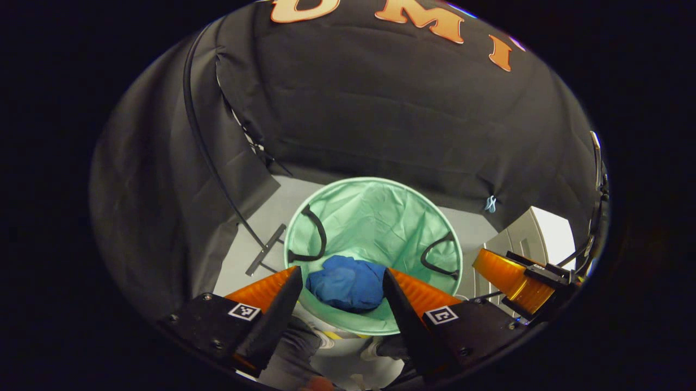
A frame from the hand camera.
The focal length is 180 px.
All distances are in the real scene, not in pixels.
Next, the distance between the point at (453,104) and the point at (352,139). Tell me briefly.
Straight line: 48.4 centimetres.
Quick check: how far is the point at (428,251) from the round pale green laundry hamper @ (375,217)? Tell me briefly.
Straight line: 18.9 centimetres.
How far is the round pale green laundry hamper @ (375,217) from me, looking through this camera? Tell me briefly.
That's 48.7 centimetres.
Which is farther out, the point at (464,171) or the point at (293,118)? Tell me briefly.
The point at (464,171) sits farther back.
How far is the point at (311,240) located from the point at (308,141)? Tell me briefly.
That's roughly 59.9 centimetres.
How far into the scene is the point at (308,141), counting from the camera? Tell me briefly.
The camera is 78.4 centimetres from the point at (308,141).
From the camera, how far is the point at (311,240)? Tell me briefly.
Its depth is about 36.6 centimetres.
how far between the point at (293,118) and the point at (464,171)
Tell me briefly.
Close to 91.5 centimetres.
